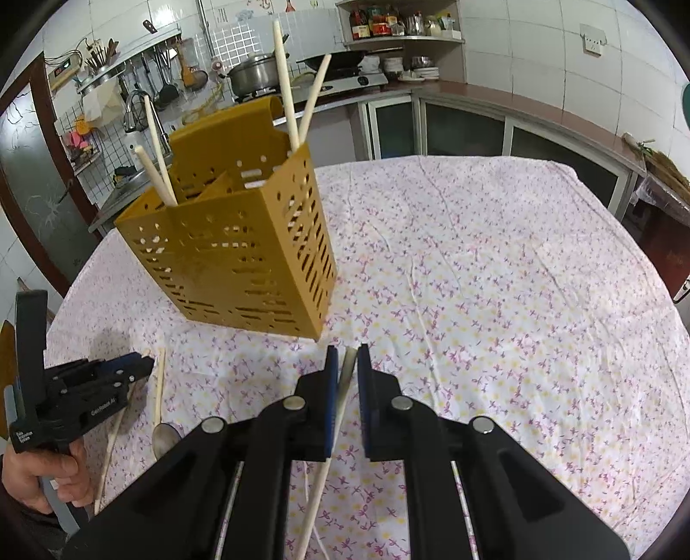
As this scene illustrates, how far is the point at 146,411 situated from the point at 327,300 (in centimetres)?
20.3

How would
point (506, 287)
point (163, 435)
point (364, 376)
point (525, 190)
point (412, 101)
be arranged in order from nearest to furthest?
point (364, 376) < point (163, 435) < point (506, 287) < point (525, 190) < point (412, 101)

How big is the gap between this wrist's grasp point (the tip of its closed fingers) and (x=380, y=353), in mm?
66

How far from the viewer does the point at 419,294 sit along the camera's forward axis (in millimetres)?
219

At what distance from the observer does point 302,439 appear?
66mm

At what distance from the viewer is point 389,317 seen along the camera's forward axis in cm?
20.8

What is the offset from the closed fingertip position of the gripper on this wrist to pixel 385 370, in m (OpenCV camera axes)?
(0.027, 0.025, 0.050)

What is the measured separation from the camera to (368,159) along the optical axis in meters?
1.172

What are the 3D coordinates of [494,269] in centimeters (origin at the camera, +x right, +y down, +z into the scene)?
(13.9, -1.3, 22.1)

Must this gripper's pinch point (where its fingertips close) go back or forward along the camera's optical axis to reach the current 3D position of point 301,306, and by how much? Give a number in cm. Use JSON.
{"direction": "forward", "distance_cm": 4.8}

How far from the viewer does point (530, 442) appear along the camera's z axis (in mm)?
120

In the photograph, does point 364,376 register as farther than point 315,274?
No

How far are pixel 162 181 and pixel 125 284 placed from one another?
30.4cm

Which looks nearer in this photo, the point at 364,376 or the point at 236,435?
the point at 236,435

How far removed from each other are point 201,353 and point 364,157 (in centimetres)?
119.5

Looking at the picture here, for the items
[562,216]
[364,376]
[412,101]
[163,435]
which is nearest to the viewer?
[364,376]

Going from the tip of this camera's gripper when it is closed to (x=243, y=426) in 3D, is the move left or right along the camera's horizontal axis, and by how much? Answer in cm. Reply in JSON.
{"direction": "left", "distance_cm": 3.2}

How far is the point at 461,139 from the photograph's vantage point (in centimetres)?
103.7

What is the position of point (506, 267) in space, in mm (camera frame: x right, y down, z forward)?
(153, -15, 219)

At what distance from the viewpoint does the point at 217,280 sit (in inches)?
6.81

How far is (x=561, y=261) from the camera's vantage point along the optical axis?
210 millimetres

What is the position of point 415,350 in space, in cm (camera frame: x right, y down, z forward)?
(5.1, 4.9, 18.5)

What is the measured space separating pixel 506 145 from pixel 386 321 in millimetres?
1030

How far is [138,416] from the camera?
0.168m

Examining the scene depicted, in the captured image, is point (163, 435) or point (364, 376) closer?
point (364, 376)

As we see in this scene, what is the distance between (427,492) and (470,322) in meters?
0.169

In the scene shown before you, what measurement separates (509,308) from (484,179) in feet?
0.755
